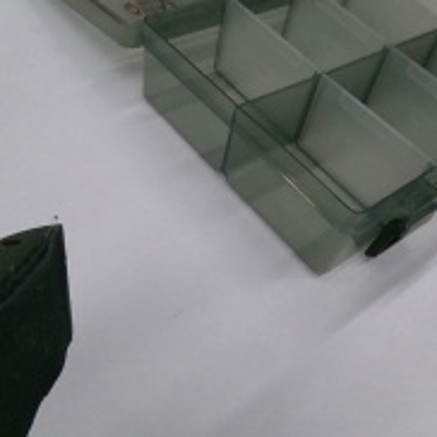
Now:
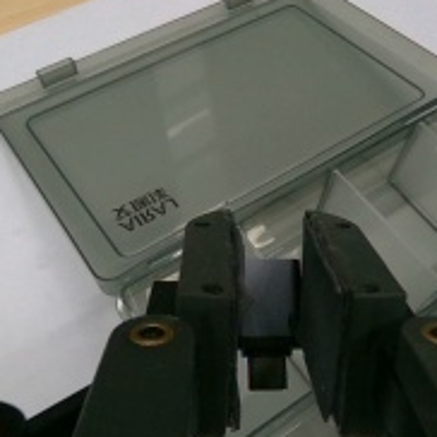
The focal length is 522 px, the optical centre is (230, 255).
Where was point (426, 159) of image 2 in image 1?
out of view
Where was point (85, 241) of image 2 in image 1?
[99, 26]
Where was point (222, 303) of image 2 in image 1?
on the gripper
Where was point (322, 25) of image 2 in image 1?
out of view
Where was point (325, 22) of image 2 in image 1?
out of view
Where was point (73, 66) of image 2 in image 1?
out of view
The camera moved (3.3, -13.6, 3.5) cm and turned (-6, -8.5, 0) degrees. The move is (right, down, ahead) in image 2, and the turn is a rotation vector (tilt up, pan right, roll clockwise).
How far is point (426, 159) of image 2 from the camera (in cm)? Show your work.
Same point in image 1: out of view, so can't triangulate
Depth ≈ 22.8 cm
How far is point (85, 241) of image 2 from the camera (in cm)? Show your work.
Same point in image 1: (99, 26)
Lens distortion: small
Without the rotation = (99, 26) rotated by (6, 8.5, 0) degrees = (174, -35)
Disparity in y = -35 − 241 = -276 px
Pixels from centre = -35 − 255 = -290 px
Depth = (focal length × move down − pixels from centre × move ahead) / disparity = (522 × (-13.6) − (-290) × 3.5) / (-276) = (-7099.2 − (-1015)) / (-276) = -6084.2 / (-276) = 22.0 cm
